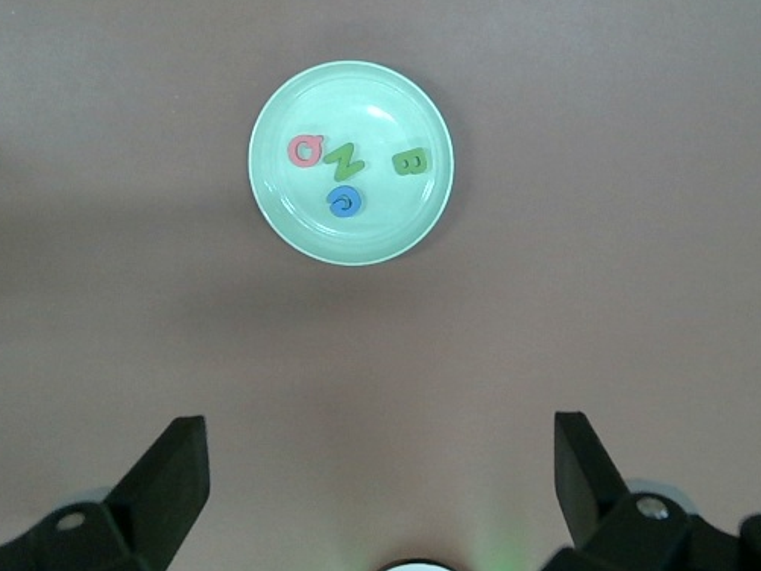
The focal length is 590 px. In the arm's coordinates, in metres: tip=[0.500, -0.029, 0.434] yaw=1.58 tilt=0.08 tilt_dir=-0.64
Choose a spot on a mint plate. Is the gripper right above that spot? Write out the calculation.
Mint plate: pixel (286, 222)
Spot straight below the gripper: (424, 194)
Offset right in the picture ≈ -0.137 m
Offset up in the picture ≈ -0.025 m
Picture right, in the arm's axes = (cos(yaw), sin(yaw)) = (cos(1.58), sin(1.58)) = (-0.009, 1.000)
Picture up, in the arm's axes = (-sin(yaw), cos(yaw)) = (-1.000, -0.009)
Move = offset right * picture right + offset up * picture up = -0.137 * (-0.009, 1.000) + (-0.025) * (-1.000, -0.009) = (0.026, -0.137) m
Goal = tip + move = (0.500, -0.029) + (0.026, -0.137) = (0.526, -0.166) m
Distance to move = sqrt(0.026^2 + (-0.137)^2) = 0.139 m
Lined up (within 0.02 m)? 0.139 >= 0.02, so no
